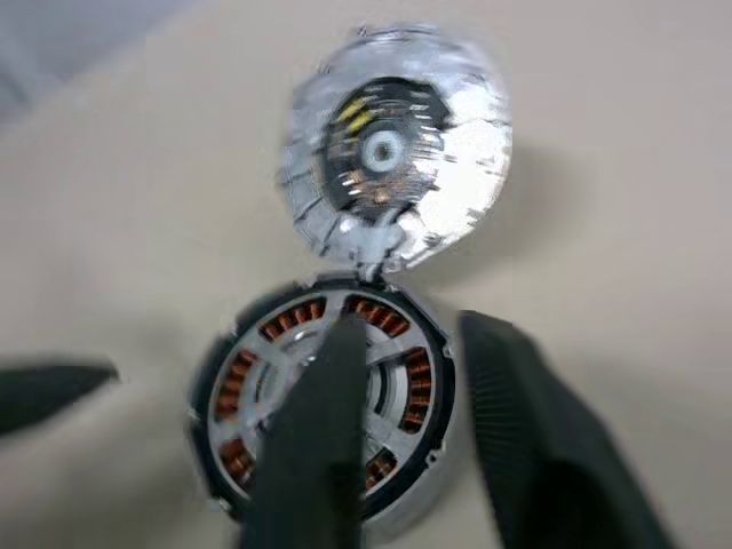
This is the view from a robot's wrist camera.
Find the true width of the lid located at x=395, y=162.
I'd put it at 8.9 cm.
